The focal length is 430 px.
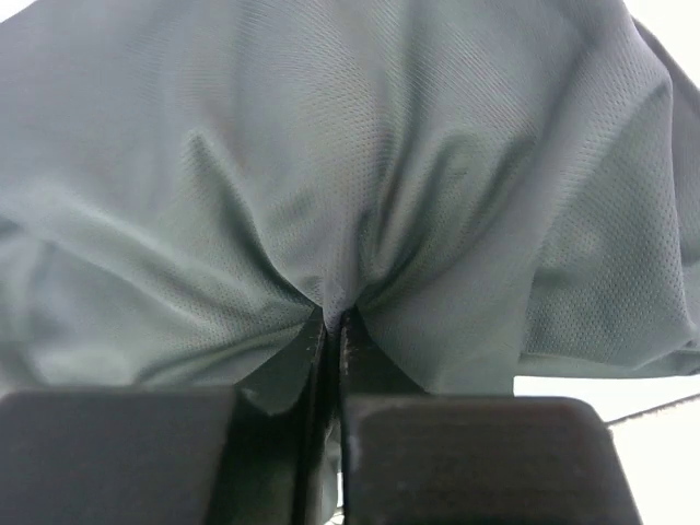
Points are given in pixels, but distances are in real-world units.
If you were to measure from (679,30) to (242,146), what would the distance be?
0.153 metres

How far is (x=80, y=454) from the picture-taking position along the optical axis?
0.035 m

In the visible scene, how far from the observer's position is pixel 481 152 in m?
0.138

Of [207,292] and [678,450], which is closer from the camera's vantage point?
[207,292]

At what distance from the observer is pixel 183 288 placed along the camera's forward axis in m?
0.155

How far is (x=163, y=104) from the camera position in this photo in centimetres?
14.6

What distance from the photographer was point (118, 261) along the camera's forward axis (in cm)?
15.8

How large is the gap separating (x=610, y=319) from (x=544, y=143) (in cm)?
6.6

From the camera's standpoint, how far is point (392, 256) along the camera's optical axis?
0.144m

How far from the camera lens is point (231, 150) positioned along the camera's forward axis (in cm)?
14.1

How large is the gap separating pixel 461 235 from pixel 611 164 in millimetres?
52

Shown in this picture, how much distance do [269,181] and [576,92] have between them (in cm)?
10.1

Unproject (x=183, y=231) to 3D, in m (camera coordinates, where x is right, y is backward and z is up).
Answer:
(-0.061, -0.148, 0.012)

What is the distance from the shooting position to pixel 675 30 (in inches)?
5.64

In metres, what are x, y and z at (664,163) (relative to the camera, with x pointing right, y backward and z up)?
(0.097, -0.133, 0.032)

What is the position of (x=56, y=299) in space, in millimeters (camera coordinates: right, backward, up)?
(-125, -175, -14)

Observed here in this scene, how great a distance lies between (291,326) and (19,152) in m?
0.119

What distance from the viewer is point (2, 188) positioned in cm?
15.6

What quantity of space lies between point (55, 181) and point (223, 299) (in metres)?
0.076

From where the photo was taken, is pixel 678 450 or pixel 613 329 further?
pixel 678 450
